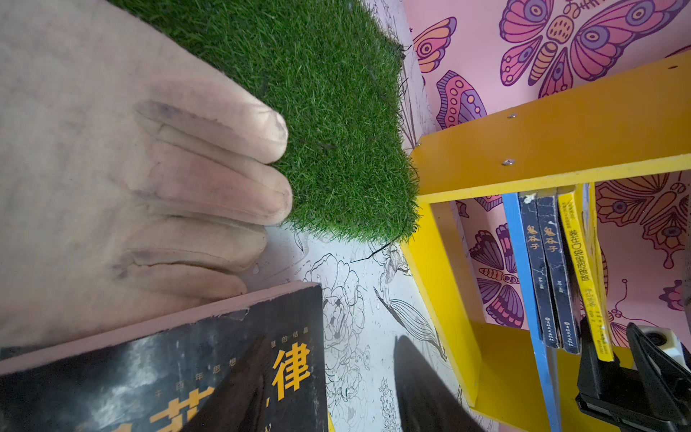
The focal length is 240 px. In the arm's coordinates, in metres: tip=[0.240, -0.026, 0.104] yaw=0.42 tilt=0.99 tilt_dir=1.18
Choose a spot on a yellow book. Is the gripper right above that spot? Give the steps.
Yellow book: pixel (577, 197)
Going straight down, the gripper lands at: (247, 321)
Gap right in the picture ≈ 0.234 m
Gap up in the picture ≈ 0.080 m
Picture right, in the arm's axes = (cos(yaw), sin(yaw)) = (cos(0.42), sin(0.42)) = (0.913, 0.408)
Picture up, in the arm's axes = (-sin(yaw), cos(yaw)) = (-0.408, 0.913)
Move = gap right · picture right + gap up · picture up = 0.234 · (0.913, 0.408) + 0.080 · (-0.408, 0.913) = (0.181, 0.169) m
Target = tip + move = (0.240, -0.026) + (0.181, 0.169) = (0.421, 0.143) m
Distance to move = √(0.181² + 0.169²) = 0.248 m
Lined up (within 0.02 m)? 0.248 ≥ 0.02, so no
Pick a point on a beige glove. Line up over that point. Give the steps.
Beige glove: pixel (138, 143)
Going straight down, the gripper lands at: (247, 321)
Gap right in the picture ≈ -0.054 m
Gap up in the picture ≈ 0.082 m
Picture right, in the arm's axes = (cos(yaw), sin(yaw)) = (cos(0.42), sin(0.42)) = (0.913, 0.408)
Picture up, in the arm's axes = (-sin(yaw), cos(yaw)) = (-0.408, 0.913)
Move = gap right · picture right + gap up · picture up = -0.054 · (0.913, 0.408) + 0.082 · (-0.408, 0.913) = (-0.083, 0.053) m
Target = tip + move = (0.240, -0.026) + (-0.083, 0.053) = (0.157, 0.027) m
Distance to move = √((-0.083)² + 0.053²) = 0.098 m
Already lined up (within 0.02 m)? 0.098 ≥ 0.02, so no
